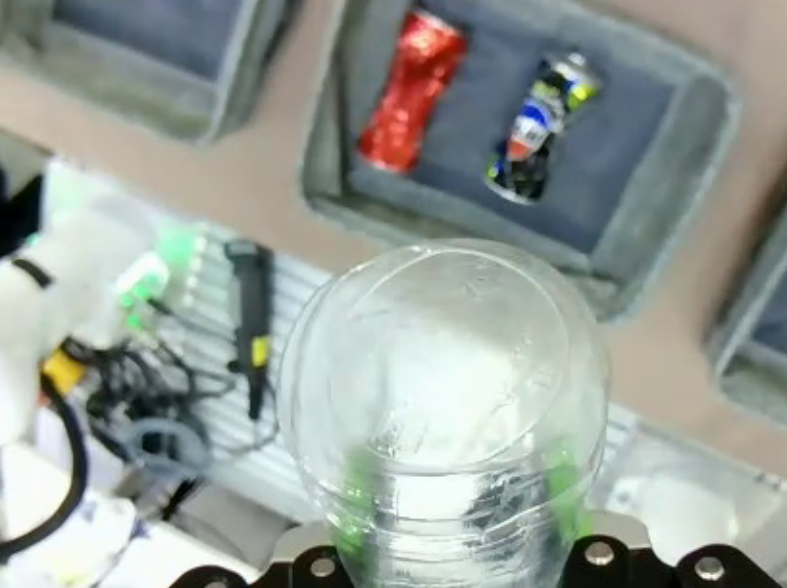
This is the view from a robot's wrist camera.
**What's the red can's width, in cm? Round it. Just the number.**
4

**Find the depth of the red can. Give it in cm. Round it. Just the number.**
49

